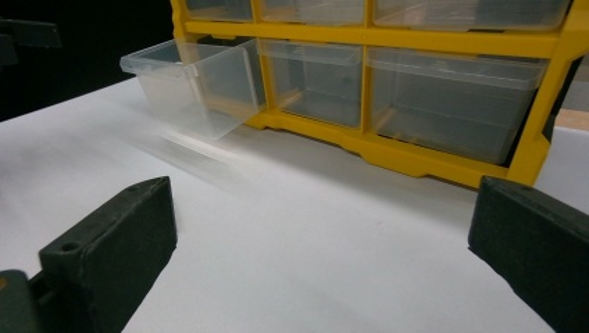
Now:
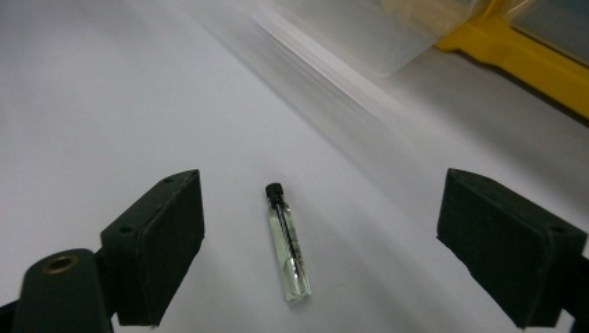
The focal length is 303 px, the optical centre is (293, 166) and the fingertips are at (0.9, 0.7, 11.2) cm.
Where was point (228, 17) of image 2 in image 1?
[147, 138]
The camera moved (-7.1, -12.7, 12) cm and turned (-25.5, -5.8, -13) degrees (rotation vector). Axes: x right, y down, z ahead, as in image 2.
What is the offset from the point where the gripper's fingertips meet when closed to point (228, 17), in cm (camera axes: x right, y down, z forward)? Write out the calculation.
Same point in image 1: (147, 138)
Lens distortion: small
Without the rotation = (147, 138) rotated by (25.5, 5.8, 13) degrees = (189, -44)
Parallax in y = -44 - 17 = -61 px
Pixels from centre = -44 - 166 = -210 px
Depth = (focal length * move down - pixels from centre * move ahead) / parallax = (303 * (-12.7) - (-210) * 12) / (-61) = (-3848.1 - (-2520)) / (-61) = -1328.1 / (-61) = 21.8 cm
Right of the camera = (x - centre x) * depth / focal length = (228 - 293) * 21.8 / 303 = -4.7 cm
Down from the camera = (y - centre y) * depth / focal length = (17 - 166) * 21.8 / 303 = -10.7 cm
Offset = (right, down, depth) - fingertips = (-4.7, -10.7, 21.8) - (0.9, 0.7, 11.2) = (-5.6, -11.4, 10.6) cm
Would the fingertips close on that exact spot? no
